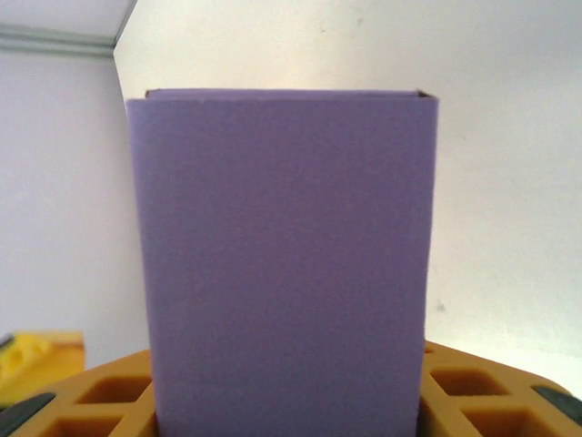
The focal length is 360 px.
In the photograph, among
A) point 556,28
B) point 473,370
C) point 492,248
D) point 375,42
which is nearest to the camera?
point 473,370

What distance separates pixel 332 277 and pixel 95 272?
0.738 metres

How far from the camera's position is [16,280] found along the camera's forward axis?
0.609 meters

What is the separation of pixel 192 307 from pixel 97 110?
0.811 metres

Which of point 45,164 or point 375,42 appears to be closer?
point 375,42

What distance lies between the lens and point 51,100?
683mm

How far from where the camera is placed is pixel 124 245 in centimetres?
71.1

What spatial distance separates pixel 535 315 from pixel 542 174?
7.8 centimetres

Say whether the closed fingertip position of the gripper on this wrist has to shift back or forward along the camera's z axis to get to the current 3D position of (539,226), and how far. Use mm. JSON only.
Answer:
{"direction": "forward", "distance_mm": 93}

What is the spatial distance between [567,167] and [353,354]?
178mm

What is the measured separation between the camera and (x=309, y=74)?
296 mm

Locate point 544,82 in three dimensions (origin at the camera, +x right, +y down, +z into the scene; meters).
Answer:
(0.125, -0.067, 0.174)

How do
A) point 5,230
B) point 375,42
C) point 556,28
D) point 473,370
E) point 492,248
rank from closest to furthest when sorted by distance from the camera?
point 473,370
point 556,28
point 492,248
point 375,42
point 5,230

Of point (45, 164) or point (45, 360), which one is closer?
point (45, 360)

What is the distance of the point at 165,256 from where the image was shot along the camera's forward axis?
53 millimetres

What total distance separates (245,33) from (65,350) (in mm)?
313

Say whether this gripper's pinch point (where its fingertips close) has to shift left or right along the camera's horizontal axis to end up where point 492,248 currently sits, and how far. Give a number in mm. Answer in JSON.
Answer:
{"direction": "right", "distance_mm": 116}

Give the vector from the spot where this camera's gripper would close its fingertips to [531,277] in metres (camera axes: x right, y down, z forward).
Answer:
(0.130, -0.003, 0.100)

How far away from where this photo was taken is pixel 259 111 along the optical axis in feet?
0.160

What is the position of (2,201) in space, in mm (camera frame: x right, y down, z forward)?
(-510, -29, 616)

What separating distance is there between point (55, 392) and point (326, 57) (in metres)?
0.275

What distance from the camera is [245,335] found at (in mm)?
55

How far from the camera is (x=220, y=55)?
39.7 centimetres

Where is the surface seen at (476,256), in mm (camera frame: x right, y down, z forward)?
(111, 23, 215)

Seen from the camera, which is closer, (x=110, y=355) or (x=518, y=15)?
(x=518, y=15)

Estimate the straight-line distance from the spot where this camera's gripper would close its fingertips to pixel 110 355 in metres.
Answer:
0.709

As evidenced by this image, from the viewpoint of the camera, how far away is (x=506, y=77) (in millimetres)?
187
